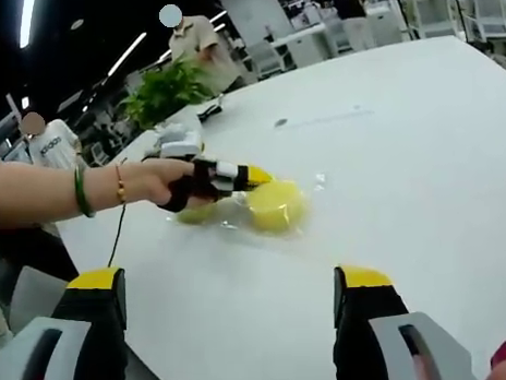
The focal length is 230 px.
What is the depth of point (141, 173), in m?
0.304
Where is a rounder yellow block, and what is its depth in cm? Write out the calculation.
Pixel: (276, 203)
Endpoints: (251, 214), (303, 198)
Size in the image = sqrt((303 - 251)^2 + (214 - 198)^2) = 54 px
Real size: about 7.5 cm
Depth = focal length * real size / size in the image = 230 * 7.5 / 54 = 31.9 cm
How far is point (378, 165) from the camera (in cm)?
29.5
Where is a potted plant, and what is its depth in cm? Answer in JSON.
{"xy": [175, 86], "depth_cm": 81.8}
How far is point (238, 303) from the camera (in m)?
0.245
